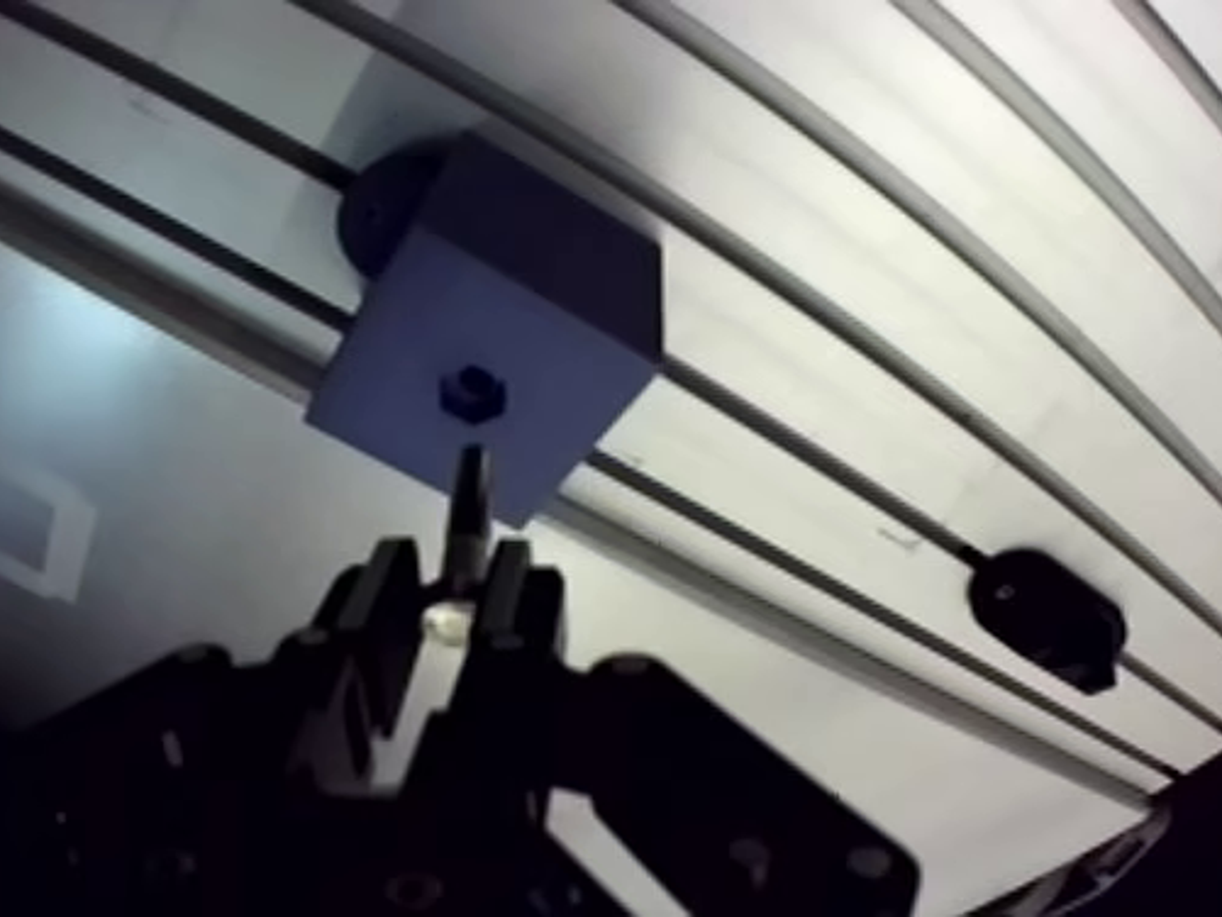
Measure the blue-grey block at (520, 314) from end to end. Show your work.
Actual size ≈ 9.7 cm
Edge pixels: (425, 479), (586, 203)
Apparent size = √((586 − 425)² + (479 − 203)²) = 320 px
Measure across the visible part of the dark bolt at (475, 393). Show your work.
Actual size ≈ 1.8 cm
Edge pixels: (440, 393), (506, 393)
Apparent size = 506 − 440 = 66 px
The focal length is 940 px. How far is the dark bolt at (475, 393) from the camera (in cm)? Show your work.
Distance = focal length × actual size ÷ apparent size = 940 × 1.8 ÷ 66 = 25.6 cm
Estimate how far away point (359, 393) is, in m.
0.251
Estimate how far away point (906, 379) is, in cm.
33.7
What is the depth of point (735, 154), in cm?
27.5
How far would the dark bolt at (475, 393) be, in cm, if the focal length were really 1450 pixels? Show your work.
Distance = focal length × actual size ÷ apparent size = 1450 × 1.8 ÷ 66 = 39.5 cm
